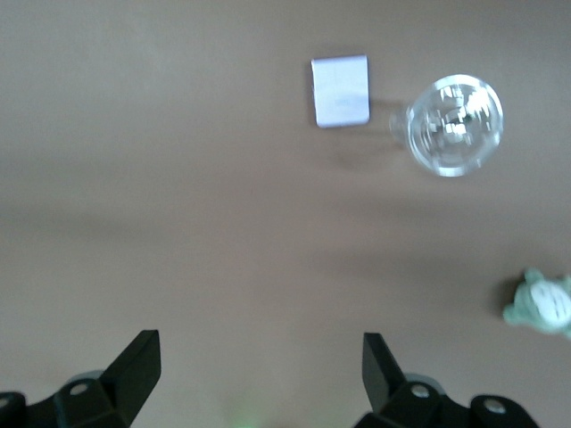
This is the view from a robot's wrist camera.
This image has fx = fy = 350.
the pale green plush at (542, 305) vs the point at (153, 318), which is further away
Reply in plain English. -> Ranking the pale green plush at (542, 305) and the point at (153, 318) by depth, the farther comes out as the point at (153, 318).
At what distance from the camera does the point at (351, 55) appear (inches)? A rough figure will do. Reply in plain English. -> The depth of the point at (351, 55) is 18in.
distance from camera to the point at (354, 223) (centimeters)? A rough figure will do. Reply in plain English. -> The point at (354, 223) is at a depth of 53cm.
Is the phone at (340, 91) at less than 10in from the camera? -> no
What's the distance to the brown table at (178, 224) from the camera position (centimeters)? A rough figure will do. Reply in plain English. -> Seen from the camera, the brown table at (178, 224) lies at a depth of 54cm.
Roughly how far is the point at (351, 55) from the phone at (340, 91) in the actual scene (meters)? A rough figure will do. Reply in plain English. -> The point at (351, 55) and the phone at (340, 91) sit about 0.05m from each other.
